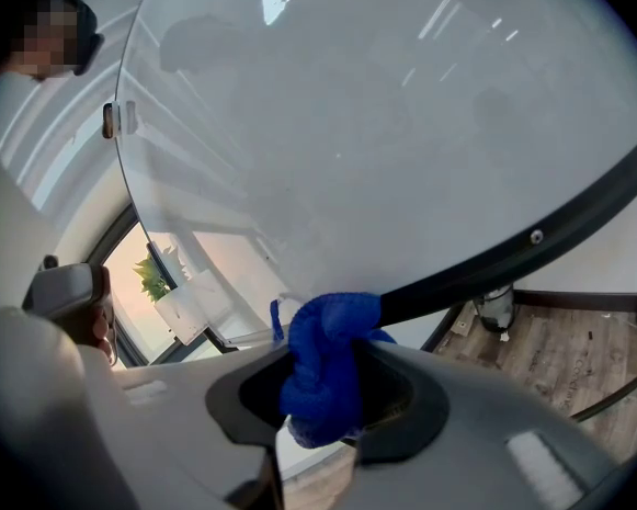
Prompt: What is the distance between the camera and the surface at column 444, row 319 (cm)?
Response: About 75.5 cm.

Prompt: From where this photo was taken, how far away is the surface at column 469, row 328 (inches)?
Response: About 25.3 in.

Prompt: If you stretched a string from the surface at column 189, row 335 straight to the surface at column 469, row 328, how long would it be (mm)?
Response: About 1147 mm.

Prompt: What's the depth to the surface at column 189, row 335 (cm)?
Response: About 25.6 cm.

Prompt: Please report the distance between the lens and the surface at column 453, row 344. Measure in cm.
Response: About 66.2 cm.

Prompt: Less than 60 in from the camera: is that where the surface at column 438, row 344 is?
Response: Yes.

